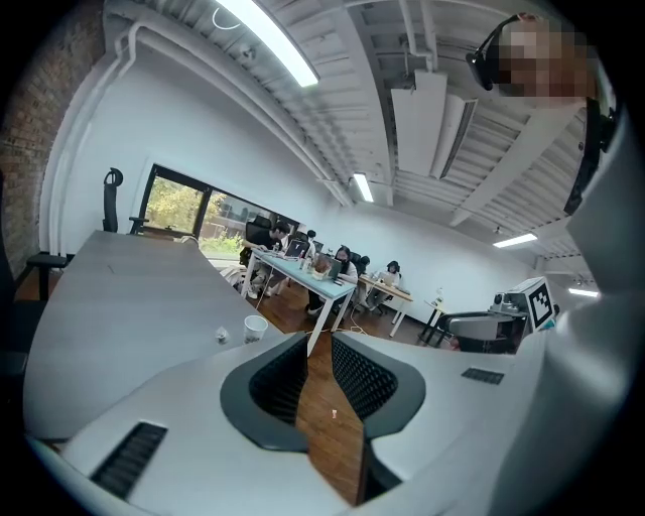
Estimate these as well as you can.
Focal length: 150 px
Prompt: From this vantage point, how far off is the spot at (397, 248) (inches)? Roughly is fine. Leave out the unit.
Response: 159

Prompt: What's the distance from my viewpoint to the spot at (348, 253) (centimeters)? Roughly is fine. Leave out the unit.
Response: 211

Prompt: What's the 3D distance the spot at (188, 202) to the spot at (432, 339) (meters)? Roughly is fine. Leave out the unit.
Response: 5.41

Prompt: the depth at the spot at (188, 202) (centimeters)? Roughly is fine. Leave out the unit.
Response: 184

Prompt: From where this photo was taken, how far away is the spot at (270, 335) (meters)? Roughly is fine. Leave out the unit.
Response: 0.54

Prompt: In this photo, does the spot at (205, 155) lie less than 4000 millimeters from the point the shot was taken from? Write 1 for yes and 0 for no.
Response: 1

